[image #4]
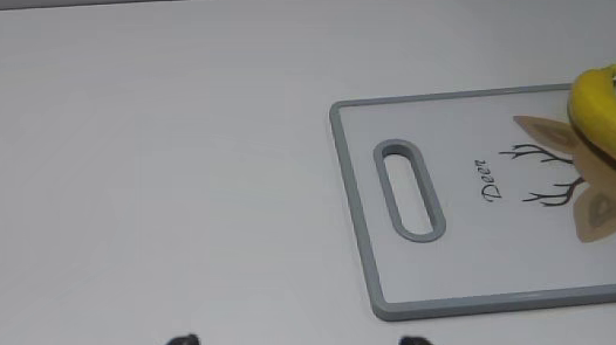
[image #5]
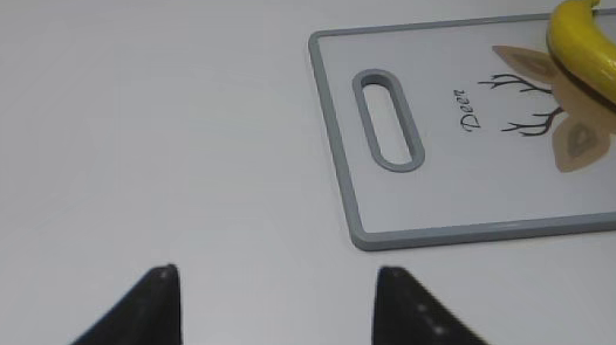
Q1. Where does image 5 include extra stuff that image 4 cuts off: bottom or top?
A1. bottom

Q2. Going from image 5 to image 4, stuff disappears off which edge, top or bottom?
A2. bottom

